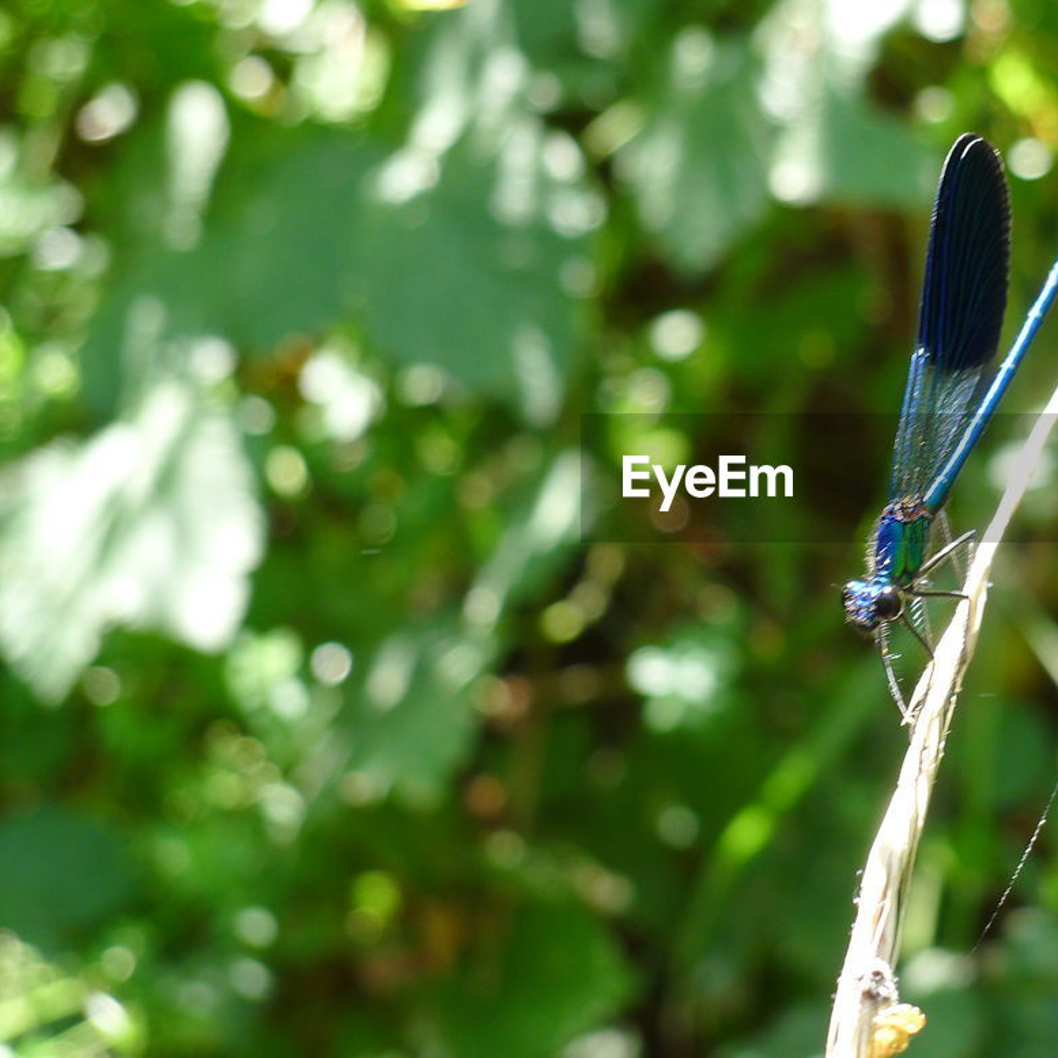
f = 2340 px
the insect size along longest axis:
52 mm
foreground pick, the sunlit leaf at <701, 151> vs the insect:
the insect
